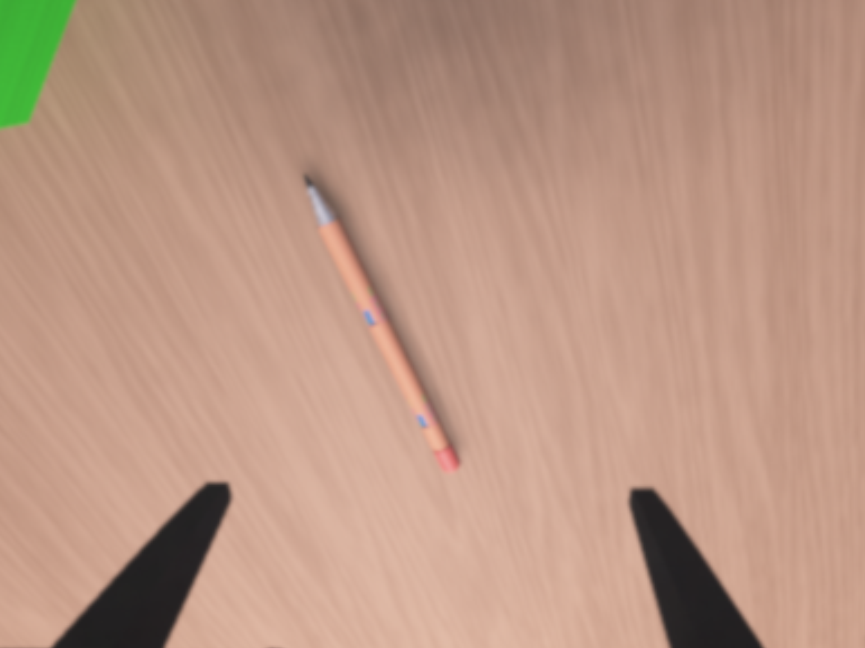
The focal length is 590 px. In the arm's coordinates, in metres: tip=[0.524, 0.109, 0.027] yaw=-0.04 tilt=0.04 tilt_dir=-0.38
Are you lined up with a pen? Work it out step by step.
Pen: pixel (382, 328)
Where the gripper would land: (437, 310)
Gap right in the picture: about -0.022 m
Gap up in the picture: about -0.003 m
Picture right, in the arm's axes = (cos(yaw), sin(yaw)) = (cos(-0.04), sin(-0.04)) = (0.999, -0.040)
Picture up, in the arm's axes = (-sin(yaw), cos(yaw)) = (0.040, 0.999)
Move = gap right * picture right + gap up * picture up = -0.022 * (0.999, -0.040) + (-0.003) * (0.040, 0.999) = (-0.022, -0.002) m
New position = tip + move = (0.524, 0.109) + (-0.022, -0.002) = (0.502, 0.107) m
Length of the move = sqrt((-0.022)^2 + (-0.002)^2) = 0.022 m
Lined up (within 0.02 m)? 0.022 >= 0.02, so no
